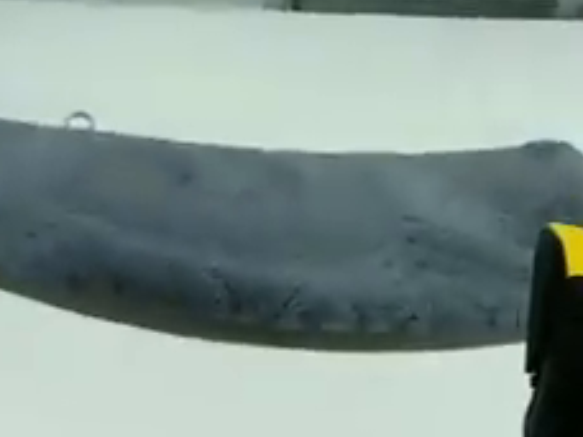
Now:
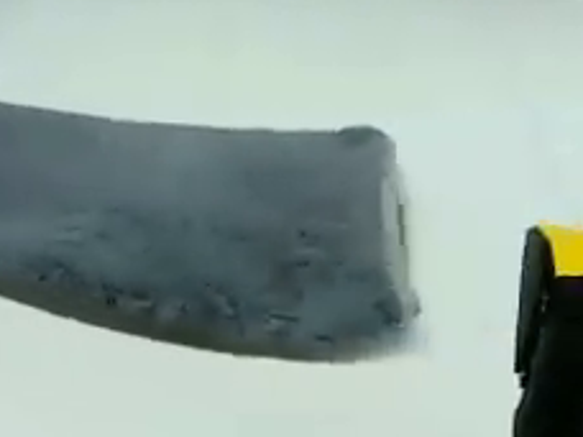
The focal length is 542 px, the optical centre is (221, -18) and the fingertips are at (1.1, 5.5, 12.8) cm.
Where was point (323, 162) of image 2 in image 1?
[319, 179]
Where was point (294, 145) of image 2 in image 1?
[292, 163]
